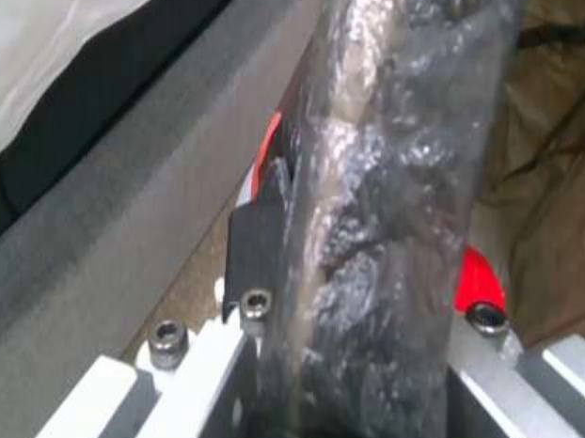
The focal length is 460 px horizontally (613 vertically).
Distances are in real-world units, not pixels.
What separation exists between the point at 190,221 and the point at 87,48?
201 millimetres

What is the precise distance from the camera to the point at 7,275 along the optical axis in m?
0.28

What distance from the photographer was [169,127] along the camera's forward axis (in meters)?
0.36

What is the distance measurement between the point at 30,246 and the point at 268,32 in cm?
26.4

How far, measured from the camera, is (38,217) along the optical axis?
302 mm

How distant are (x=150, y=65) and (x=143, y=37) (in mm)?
24

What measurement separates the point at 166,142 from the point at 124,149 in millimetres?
34

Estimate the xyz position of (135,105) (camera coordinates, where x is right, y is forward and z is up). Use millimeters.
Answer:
(-127, 357, 69)

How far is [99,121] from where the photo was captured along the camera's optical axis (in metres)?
0.33

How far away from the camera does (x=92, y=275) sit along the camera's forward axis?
33.0cm

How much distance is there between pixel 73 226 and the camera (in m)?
0.31

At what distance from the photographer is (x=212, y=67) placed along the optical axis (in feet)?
1.31

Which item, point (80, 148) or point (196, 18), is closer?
point (80, 148)

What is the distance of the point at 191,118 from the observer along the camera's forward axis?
37.8 cm

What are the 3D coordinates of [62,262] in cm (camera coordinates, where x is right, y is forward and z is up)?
(-15.8, 30.2, -2.3)

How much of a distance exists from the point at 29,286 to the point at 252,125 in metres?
0.28

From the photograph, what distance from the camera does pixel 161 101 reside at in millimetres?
368

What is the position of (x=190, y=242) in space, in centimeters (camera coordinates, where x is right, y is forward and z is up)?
(-11.2, 49.3, -1.9)

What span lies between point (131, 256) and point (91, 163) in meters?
0.07
